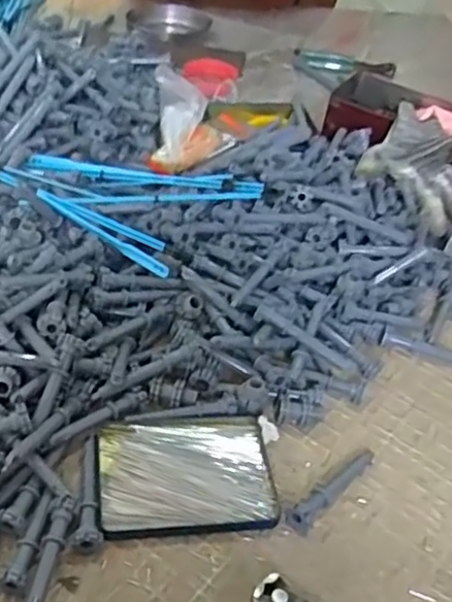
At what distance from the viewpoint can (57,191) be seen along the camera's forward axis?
0.654 m

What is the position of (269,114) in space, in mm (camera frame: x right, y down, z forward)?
(53, -229, 847)

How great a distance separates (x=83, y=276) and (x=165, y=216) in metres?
0.111

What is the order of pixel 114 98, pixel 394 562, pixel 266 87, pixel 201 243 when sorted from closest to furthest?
pixel 394 562
pixel 201 243
pixel 114 98
pixel 266 87

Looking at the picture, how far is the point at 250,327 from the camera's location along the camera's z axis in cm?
59.4

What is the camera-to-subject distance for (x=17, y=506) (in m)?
0.437

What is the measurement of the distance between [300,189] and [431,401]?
0.249m

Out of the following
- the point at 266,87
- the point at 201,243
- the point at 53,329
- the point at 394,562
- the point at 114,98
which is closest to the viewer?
the point at 394,562

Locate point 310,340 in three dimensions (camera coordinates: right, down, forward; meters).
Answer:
(0.073, 0.036, 0.588)

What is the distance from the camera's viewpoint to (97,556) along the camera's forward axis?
16.96 inches

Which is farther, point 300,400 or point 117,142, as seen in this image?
point 117,142

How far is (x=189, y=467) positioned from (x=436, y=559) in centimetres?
18.7

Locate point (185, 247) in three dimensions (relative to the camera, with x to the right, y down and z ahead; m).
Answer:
(-0.038, -0.048, 0.613)

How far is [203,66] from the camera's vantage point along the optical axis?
0.981 metres

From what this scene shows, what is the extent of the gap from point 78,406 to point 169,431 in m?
0.074

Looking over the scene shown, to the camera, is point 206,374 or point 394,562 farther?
point 206,374

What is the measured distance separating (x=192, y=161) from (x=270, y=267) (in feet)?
0.585

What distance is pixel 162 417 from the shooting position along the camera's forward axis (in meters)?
0.523

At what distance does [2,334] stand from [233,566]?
0.825ft

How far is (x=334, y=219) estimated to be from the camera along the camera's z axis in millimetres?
671

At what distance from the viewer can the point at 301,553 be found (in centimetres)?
45.4

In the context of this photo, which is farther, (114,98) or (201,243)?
(114,98)

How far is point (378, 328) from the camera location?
0.621 metres
